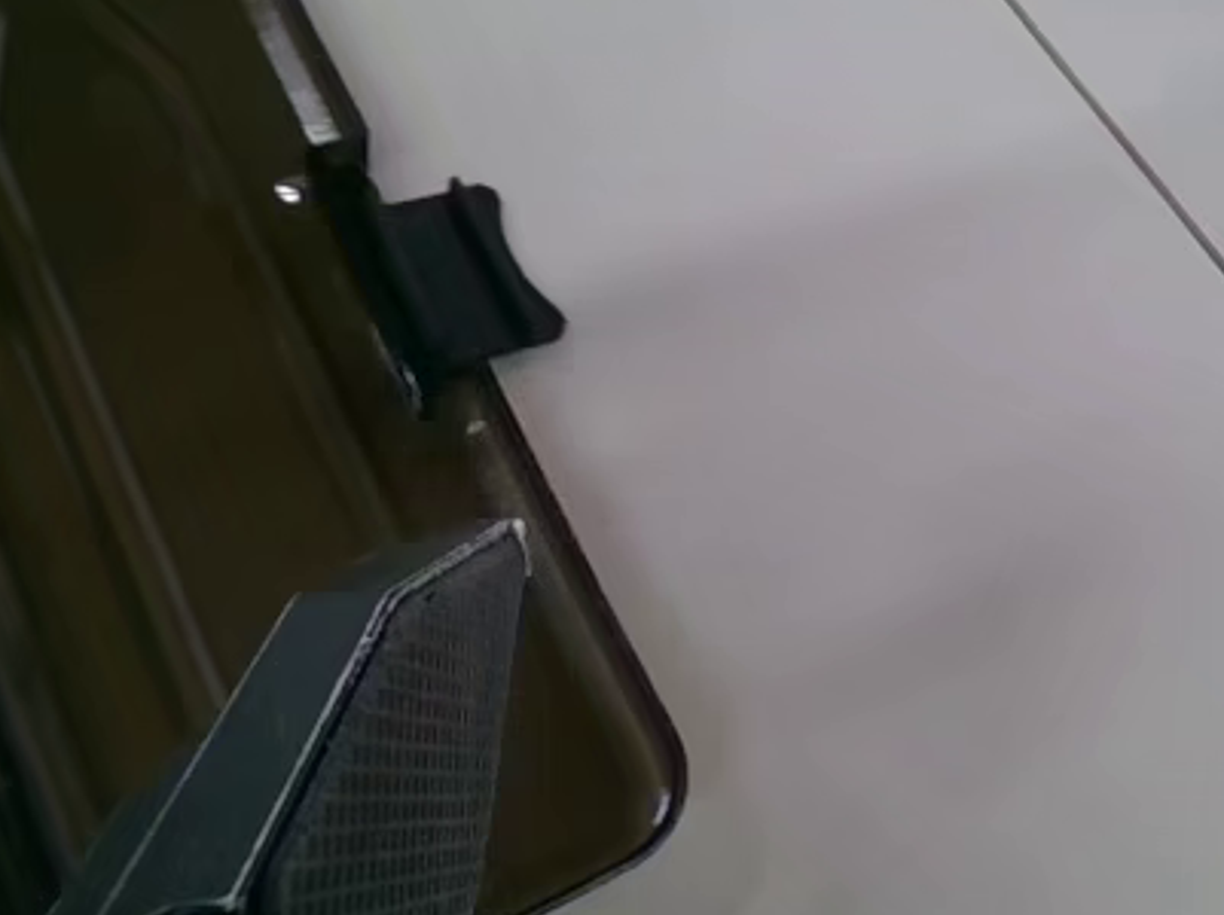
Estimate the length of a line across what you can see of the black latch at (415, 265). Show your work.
Actual size ~ 2.6 cm
Opposite edges: (364, 294), (498, 221)
Apparent size = sqrt((498 - 364)**2 + (294 - 221)**2) = 153 px
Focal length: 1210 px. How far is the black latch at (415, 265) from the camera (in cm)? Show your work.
Distance = focal length * actual size / apparent size = 1210 * 2.6 / 153 = 20.6 cm
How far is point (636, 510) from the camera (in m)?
0.196
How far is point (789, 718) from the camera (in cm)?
18.4
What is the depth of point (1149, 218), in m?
0.266
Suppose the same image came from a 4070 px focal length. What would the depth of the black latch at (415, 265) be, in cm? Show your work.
Distance = focal length * actual size / apparent size = 4070 * 2.6 / 153 = 69.2 cm
